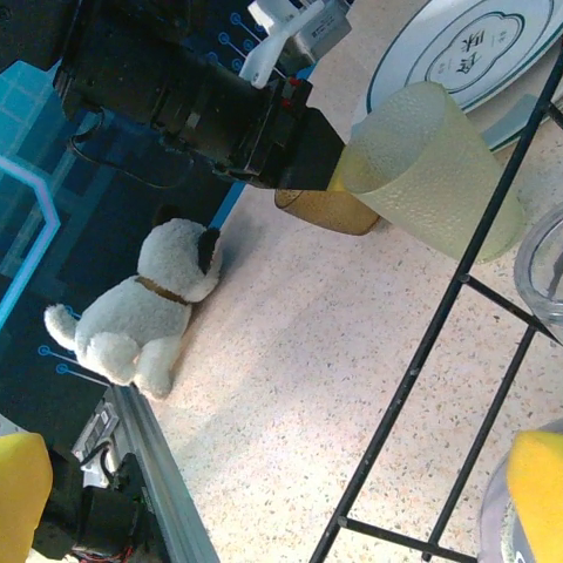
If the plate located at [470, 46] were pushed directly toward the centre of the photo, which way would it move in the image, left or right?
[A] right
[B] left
[B]
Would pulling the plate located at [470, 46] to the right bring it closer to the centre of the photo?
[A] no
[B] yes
[A]
